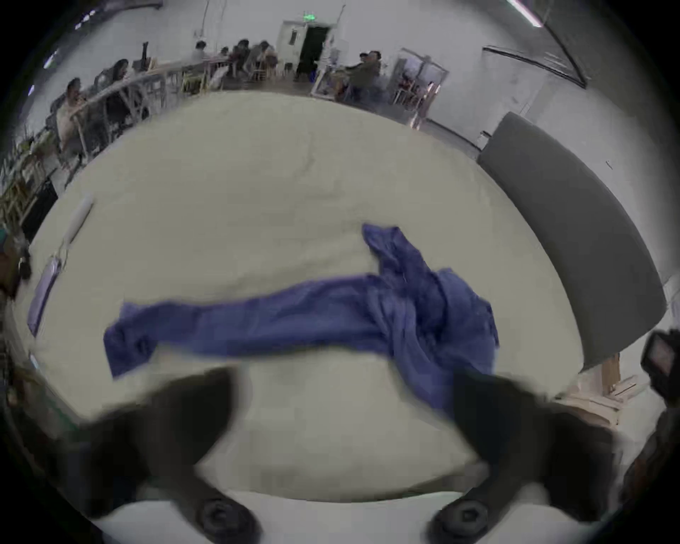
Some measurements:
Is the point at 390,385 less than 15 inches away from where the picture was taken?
yep
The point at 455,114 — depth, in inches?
190.1 inches
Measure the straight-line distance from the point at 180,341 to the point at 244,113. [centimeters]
79.6 centimeters
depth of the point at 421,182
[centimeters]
52.0 centimeters
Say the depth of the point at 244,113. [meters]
0.545 meters
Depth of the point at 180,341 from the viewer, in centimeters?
16.7 centimeters
